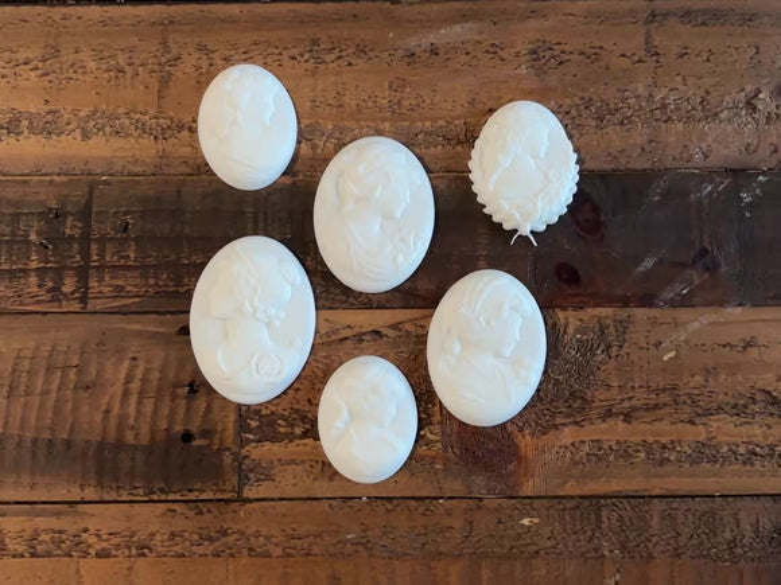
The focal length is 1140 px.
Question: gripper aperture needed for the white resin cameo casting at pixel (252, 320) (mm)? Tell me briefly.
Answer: About 55 mm, judging by the image.

